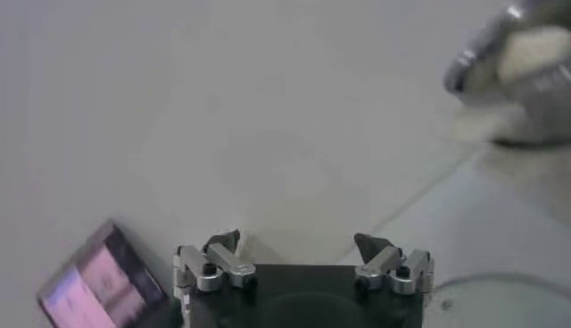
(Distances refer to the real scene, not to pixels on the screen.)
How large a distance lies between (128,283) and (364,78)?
73.7cm

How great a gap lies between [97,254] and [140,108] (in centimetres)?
38.6

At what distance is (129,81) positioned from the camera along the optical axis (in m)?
0.663

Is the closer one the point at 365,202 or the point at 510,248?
the point at 510,248

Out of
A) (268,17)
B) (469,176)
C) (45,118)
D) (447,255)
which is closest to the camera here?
(447,255)

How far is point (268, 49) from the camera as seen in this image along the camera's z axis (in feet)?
2.019

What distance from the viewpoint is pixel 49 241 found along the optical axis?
0.769 m

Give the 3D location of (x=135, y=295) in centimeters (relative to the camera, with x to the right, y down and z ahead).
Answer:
(-37.5, 32.2, 71.9)

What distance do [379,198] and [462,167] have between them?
17.6cm

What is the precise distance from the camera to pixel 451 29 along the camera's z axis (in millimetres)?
569

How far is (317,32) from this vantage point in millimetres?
598

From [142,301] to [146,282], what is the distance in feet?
0.168

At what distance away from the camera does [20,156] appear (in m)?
0.732

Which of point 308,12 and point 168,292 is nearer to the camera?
point 308,12

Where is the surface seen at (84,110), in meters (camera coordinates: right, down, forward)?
(-0.481, -0.129, 0.690)

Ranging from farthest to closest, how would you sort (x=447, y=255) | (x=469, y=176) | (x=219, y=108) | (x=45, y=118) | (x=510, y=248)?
(x=45, y=118) → (x=219, y=108) → (x=469, y=176) → (x=447, y=255) → (x=510, y=248)

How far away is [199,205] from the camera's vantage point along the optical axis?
2.299ft

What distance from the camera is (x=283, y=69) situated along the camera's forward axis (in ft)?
2.035

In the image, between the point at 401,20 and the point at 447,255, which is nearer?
the point at 447,255

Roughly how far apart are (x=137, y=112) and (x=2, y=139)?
0.376 m

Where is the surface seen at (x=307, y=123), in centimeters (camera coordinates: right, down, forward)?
(4.4, -9.0, 63.5)

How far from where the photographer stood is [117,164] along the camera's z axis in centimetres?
70.7

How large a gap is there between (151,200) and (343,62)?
0.547 meters
